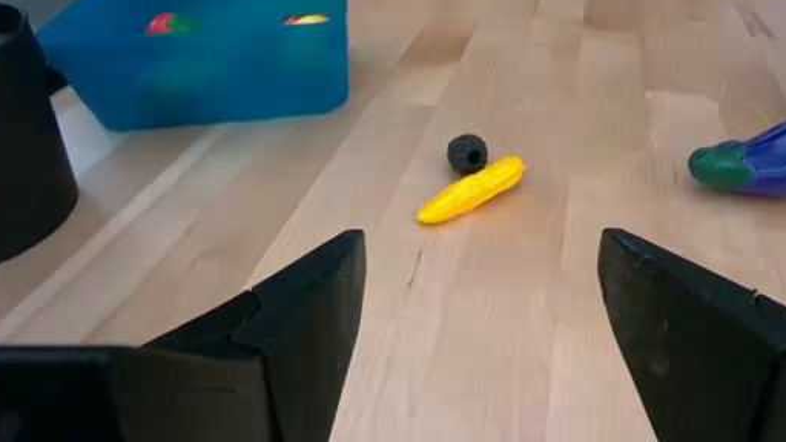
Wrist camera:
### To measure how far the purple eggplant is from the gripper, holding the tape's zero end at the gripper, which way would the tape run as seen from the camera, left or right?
Right

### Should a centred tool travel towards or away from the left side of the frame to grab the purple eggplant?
Away from

